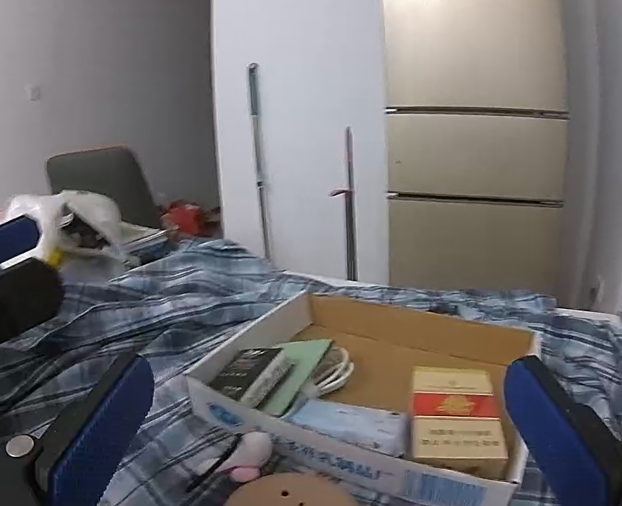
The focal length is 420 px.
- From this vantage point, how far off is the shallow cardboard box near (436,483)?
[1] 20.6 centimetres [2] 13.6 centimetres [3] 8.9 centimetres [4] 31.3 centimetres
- 1
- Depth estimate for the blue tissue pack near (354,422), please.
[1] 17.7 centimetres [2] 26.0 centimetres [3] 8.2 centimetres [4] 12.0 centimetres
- 2
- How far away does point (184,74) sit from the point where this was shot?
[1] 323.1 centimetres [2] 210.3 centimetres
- 1
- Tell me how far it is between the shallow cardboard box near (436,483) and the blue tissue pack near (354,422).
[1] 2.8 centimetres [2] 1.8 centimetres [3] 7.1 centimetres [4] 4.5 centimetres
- 3
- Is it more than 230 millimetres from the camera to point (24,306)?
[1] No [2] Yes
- 1
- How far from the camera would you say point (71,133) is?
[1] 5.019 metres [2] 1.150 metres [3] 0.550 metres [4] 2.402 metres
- 4
